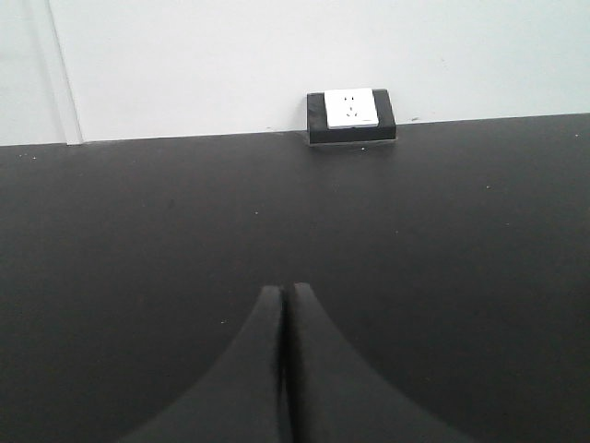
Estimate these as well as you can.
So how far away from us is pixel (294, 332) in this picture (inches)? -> ~3.7 in
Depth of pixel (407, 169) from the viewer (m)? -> ~0.654 m
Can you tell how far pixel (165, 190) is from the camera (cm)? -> ~62.8 cm
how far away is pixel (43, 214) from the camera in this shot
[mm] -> ~575 mm
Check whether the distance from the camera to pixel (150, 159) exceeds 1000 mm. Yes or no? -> no
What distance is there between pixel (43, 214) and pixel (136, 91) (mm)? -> ~333 mm
